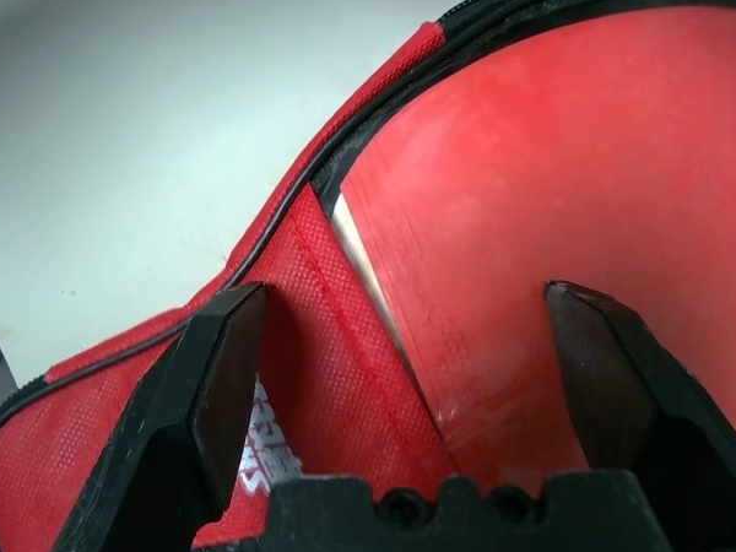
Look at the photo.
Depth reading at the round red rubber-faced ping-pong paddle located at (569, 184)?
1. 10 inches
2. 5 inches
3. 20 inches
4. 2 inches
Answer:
2
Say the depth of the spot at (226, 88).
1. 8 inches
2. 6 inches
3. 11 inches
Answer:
2
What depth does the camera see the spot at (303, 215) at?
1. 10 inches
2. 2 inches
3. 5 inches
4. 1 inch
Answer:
3
